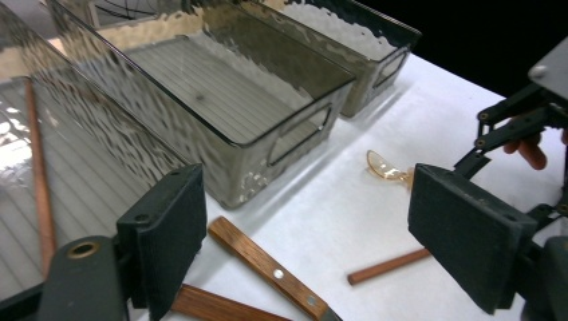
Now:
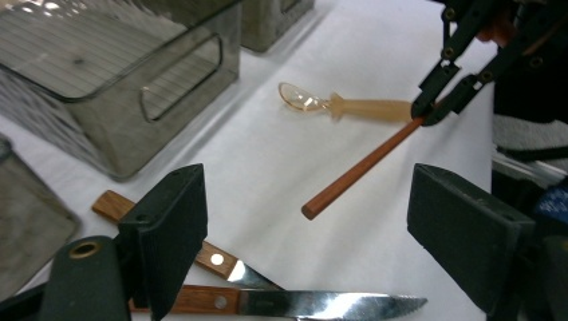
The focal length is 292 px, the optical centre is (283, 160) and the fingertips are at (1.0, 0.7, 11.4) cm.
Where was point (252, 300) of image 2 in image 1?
out of view
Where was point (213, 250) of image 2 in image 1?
[308, 292]
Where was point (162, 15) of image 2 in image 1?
[275, 73]
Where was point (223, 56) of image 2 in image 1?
[327, 121]
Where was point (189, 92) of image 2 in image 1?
[298, 146]
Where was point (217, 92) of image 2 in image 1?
[311, 147]
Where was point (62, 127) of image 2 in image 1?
[205, 158]
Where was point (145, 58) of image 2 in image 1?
[285, 120]
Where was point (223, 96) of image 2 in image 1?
[314, 151]
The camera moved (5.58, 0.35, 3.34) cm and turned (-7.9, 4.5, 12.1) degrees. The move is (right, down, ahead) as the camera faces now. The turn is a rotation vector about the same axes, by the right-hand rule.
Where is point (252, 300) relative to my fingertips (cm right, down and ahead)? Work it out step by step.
Match in image 1: out of view, so can't triangulate
Depth ~ 15.7 cm
Right of the camera = (x - centre x) * depth / focal length = (252 - 283) * 15.7 / 292 = -1.7 cm
Down from the camera = (y - centre y) * depth / focal length = (300 - 160) * 15.7 / 292 = 7.5 cm
From the fingertips = (right, down, depth) - fingertips = (-1.7, 7.5, 15.7) - (1.0, 0.7, 11.4) = (-2.7, 6.8, 4.3) cm
If I closed now, would that point be between the fingertips? no
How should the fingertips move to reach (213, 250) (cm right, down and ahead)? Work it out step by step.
Match in image 1: (308, 292)
Lens distortion: small
Without the rotation = (308, 292) rotated by (7.9, -4.5, -12.1) degrees = (306, 240)
Disparity in x = 306 - 213 = 93 px
Pixels from centre = 306 - 283 = 23 px
Depth = (focal length * move right - pixels from centre * move ahead) / disparity = (292 * 5.58 - 23 * 3.34) / 93 = (1629.36 - 76.82) / 93 = 1552.54 / 93 = 16.7 cm
Right of the camera = (x - centre x) * depth / focal length = (213 - 283) * 16.7 / 292 = -4.0 cm
Down from the camera = (y - centre y) * depth / focal length = (250 - 160) * 16.7 / 292 = 5.1 cm
From the fingertips = (right, down, depth) - fingertips = (-4.0, 5.1, 16.7) - (1.0, 0.7, 11.4) = (-5.0, 4.4, 5.3) cm
If I closed now, would that point be between the fingertips? no
